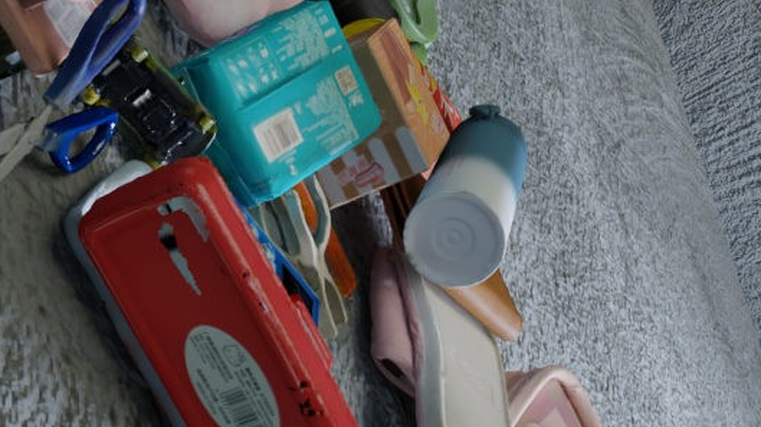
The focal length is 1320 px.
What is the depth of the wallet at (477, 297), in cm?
95.2
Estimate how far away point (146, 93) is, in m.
0.674
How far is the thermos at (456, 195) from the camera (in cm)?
90.2
